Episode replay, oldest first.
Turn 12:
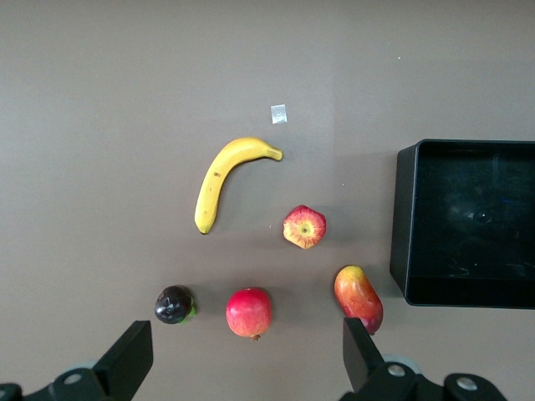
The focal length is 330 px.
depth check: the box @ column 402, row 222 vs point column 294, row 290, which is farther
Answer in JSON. {"estimate": "point column 294, row 290"}
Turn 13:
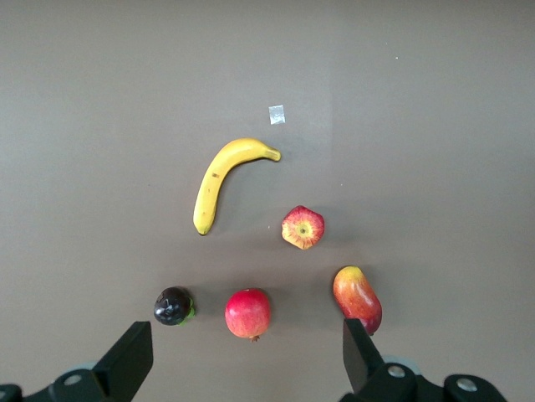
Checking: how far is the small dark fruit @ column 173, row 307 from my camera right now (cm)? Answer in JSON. {"estimate_cm": 53.4}
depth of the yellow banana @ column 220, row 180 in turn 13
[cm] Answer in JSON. {"estimate_cm": 52.6}
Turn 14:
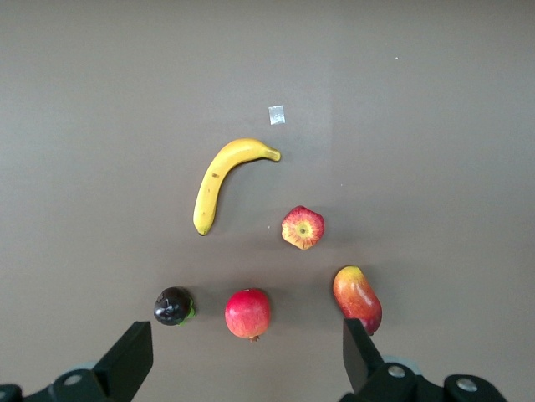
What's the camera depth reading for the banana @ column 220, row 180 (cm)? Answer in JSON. {"estimate_cm": 52.7}
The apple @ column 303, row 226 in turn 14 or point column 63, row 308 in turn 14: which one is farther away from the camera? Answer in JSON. {"estimate": "point column 63, row 308 in turn 14"}
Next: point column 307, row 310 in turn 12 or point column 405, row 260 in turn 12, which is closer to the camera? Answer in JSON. {"estimate": "point column 405, row 260 in turn 12"}
